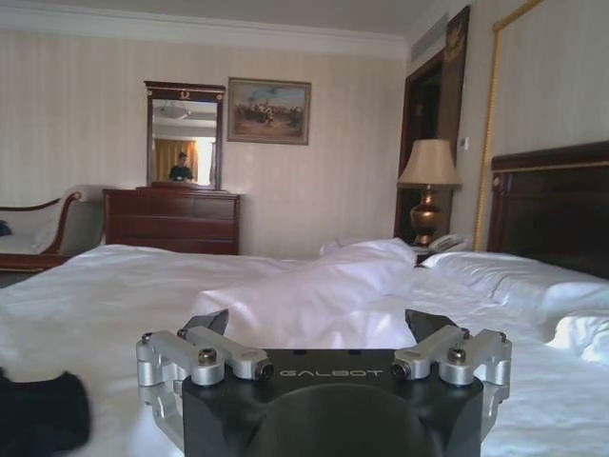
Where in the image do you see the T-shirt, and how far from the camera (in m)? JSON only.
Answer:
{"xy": [41, 410], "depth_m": 0.495}

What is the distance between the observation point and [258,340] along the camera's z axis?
1.353 ft

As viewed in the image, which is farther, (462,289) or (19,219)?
(19,219)

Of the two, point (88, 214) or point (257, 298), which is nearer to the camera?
point (257, 298)

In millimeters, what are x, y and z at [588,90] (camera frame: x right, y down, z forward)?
(1216, -591, 1557)

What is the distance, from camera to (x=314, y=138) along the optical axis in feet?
12.257

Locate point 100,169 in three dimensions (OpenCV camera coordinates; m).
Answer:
(-1.936, -0.594, 3.593)

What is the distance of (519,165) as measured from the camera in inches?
73.96

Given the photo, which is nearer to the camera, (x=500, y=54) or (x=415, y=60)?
(x=500, y=54)

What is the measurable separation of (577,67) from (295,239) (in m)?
2.676

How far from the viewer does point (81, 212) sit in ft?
10.089

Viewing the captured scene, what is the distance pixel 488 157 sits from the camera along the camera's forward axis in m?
2.254

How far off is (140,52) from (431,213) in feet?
9.961

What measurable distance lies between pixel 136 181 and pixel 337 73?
7.358 feet

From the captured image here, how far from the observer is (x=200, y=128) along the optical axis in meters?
3.592

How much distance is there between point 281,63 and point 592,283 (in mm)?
3203

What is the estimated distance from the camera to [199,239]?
3281mm

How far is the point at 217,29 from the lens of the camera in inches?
139.31
